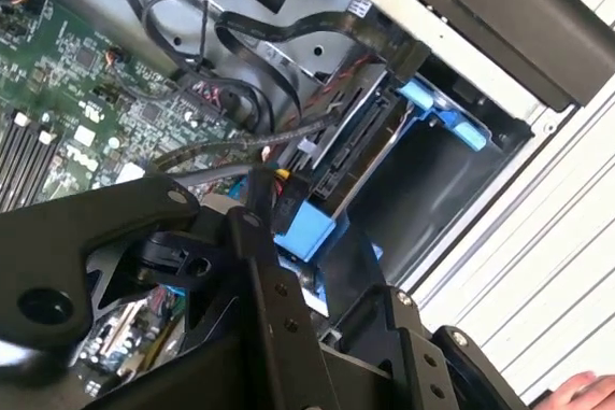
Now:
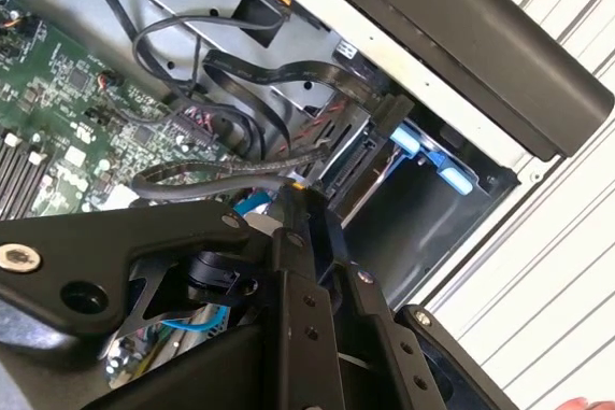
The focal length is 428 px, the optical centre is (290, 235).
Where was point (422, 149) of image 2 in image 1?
[433, 109]
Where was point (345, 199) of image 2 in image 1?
[359, 159]
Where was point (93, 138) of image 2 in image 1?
[101, 116]
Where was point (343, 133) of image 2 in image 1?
[354, 98]
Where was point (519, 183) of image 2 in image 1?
[533, 135]
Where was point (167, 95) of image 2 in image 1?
[174, 71]
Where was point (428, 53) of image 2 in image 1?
[442, 5]
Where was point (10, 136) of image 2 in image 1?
[19, 115]
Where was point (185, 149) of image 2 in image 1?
[194, 125]
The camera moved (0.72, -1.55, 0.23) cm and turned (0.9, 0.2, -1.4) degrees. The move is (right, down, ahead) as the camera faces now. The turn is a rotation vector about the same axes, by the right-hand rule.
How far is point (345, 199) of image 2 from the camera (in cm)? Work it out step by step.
Match in image 1: (359, 159)
Lens distortion: small
With the camera's turn undone = (359, 159) rotated by (-0.9, -0.2, 1.4) degrees = (359, 168)
Shift in y = 168 − 199 = -31 px
Pixels from centre = 168 − 235 = -67 px
Depth = (focal length × move down − pixels from centre × move ahead) ÷ shift = (428 × (-1.55) − (-67) × 0.23) ÷ (-31) = (-663.4 − (-15.41)) ÷ (-31) = -647.99 ÷ (-31) = 20.9 cm
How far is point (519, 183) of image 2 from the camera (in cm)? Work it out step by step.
Match in image 1: (533, 135)
Lens distortion: small
With the camera's turn undone = (533, 135) rotated by (-0.9, -0.2, 1.4) degrees = (532, 148)
Shift in y = 148 − 183 = -35 px
Pixels from centre = 148 − 235 = -87 px
Depth = (focal length × move down − pixels from centre × move ahead) ÷ shift = (428 × (-1.55) − (-87) × 0.23) ÷ (-35) = (-663.4 − (-20.01)) ÷ (-35) = -643.39 ÷ (-35) = 18.4 cm
